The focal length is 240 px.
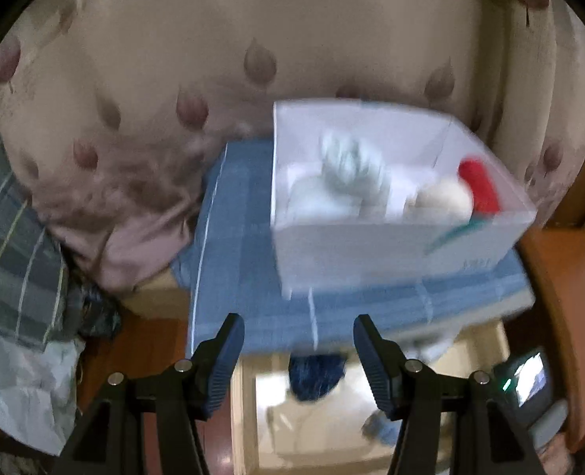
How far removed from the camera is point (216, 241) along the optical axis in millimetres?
306

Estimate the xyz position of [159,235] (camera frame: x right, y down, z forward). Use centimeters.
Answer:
(-33.9, -1.0, 55.5)

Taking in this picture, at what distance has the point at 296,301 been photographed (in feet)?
0.822

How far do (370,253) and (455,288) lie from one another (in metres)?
0.143

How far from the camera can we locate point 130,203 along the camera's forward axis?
527 mm

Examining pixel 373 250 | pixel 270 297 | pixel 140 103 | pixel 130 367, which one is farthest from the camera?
pixel 130 367

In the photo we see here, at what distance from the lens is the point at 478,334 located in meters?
0.318

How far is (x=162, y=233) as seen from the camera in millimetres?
557

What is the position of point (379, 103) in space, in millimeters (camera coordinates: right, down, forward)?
(148, -235, 356)

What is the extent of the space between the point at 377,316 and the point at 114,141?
526mm

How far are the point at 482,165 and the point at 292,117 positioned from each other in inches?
11.08

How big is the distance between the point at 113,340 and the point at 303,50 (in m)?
0.996

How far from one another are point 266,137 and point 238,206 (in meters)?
0.204

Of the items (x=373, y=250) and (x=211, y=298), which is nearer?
(x=373, y=250)

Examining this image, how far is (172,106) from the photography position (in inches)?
13.81

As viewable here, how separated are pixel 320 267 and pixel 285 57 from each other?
316 millimetres

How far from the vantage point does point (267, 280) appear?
26.9 centimetres

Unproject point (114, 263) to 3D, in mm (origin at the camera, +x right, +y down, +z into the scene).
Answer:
(-475, 60, 517)

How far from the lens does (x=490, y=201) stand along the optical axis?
0.761 ft

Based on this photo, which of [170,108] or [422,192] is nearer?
[422,192]

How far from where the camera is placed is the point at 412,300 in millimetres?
240

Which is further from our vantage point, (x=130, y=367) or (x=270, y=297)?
(x=130, y=367)

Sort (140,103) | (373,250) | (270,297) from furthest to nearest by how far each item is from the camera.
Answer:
(140,103), (270,297), (373,250)
